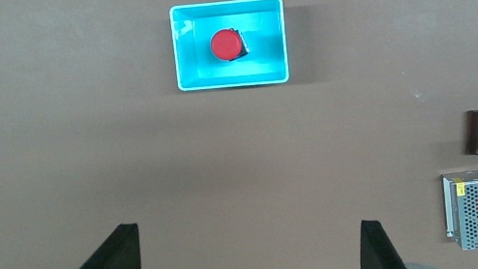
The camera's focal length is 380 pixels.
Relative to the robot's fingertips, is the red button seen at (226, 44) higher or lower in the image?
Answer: Higher
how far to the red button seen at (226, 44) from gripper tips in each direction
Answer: Left: 4.9 cm; up: 9.1 cm; forward: 29.2 cm
